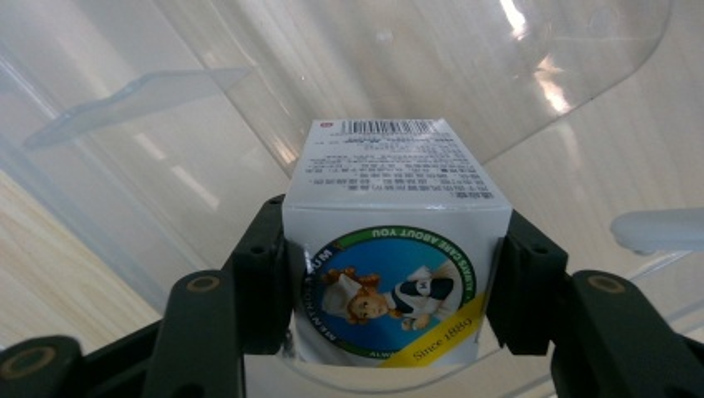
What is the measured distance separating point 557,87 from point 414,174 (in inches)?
4.55

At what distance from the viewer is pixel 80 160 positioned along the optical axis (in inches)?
6.31

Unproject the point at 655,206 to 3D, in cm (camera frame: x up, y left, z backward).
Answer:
(-0.4, -15.5, -18.3)

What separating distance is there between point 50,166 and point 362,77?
0.145 m

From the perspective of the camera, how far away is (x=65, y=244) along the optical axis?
17.5 cm

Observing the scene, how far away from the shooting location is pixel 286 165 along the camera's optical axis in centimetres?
16.5

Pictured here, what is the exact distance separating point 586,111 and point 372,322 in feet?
0.487

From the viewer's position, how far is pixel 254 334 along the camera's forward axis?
0.075 meters

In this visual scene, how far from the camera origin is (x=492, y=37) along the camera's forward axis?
0.491 feet

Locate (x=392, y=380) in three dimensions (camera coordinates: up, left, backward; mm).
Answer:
(-111, -25, -219)

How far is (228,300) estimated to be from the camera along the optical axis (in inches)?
2.50

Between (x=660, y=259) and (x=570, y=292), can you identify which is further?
(x=660, y=259)

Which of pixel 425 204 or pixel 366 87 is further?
pixel 366 87

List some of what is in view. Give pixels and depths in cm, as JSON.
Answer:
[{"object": "small white carton", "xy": [396, 249], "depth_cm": 7.4}]

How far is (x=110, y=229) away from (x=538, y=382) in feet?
0.853

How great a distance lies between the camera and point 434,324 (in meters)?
0.081

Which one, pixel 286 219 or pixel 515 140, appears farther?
pixel 515 140

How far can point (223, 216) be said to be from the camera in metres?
0.173
